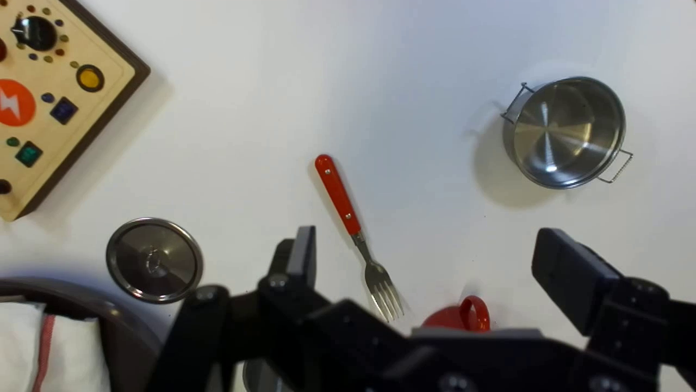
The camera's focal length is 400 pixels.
The width of the lid at (153, 251) is 9.8cm.
The red handle at (324, 165) and the fork at (378, 281) are 13.8cm apart.
The red handle at (324, 165) lies at roughly 38.0cm from the camera.
